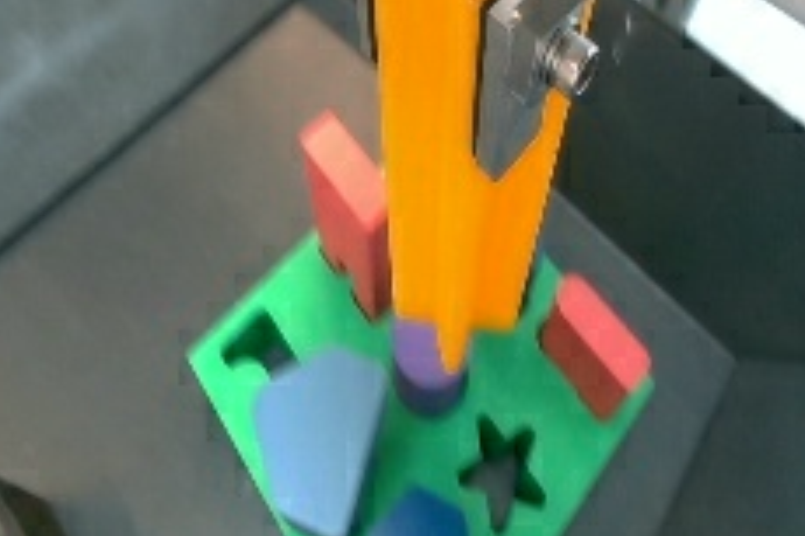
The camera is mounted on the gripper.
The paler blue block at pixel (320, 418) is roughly 54 millimetres across.
